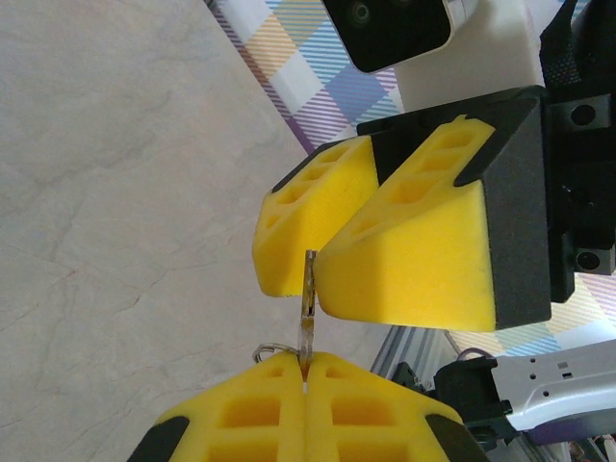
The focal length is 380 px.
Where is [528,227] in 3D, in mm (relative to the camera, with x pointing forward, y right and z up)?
(89, 54, 1)

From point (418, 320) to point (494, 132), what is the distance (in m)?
0.049

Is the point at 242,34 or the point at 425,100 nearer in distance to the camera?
the point at 425,100

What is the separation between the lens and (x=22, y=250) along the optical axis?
0.275 m

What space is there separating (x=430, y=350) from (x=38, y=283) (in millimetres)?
595

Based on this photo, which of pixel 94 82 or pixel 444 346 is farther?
pixel 444 346

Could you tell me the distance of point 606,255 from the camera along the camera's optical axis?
11.6cm

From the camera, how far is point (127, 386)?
0.922 feet

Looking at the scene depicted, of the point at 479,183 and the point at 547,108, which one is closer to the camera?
the point at 479,183

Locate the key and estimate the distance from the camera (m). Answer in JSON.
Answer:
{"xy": [308, 300], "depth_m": 0.092}

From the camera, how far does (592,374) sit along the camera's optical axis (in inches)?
13.85

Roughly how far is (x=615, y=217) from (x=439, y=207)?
7.2 centimetres

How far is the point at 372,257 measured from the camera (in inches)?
3.15

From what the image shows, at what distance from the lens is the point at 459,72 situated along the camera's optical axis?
0.131 metres

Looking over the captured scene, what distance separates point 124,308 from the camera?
1.013 ft

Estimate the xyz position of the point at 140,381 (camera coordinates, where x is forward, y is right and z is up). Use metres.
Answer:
(0.289, -0.125, -0.115)

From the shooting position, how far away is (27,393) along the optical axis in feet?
0.778

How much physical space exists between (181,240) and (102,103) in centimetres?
17.1
